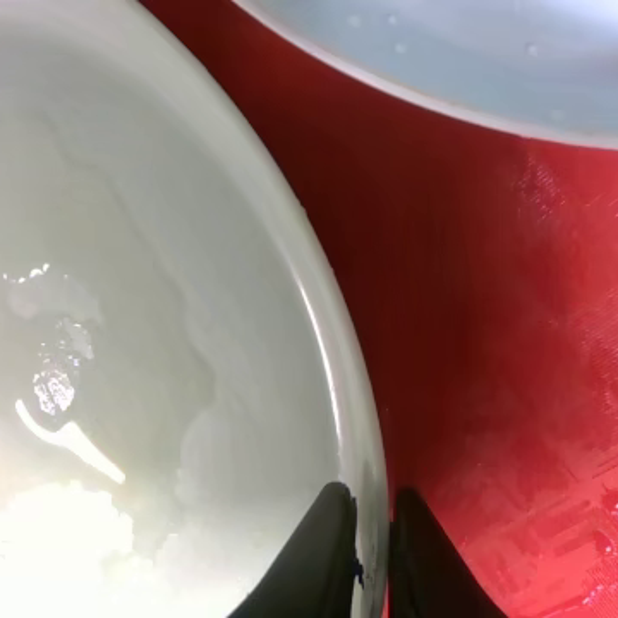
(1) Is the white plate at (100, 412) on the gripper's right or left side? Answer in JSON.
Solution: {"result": "left"}
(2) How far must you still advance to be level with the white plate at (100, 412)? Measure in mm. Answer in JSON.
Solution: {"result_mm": 23}
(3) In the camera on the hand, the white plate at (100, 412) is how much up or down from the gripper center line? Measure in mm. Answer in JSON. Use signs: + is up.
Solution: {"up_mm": 3}
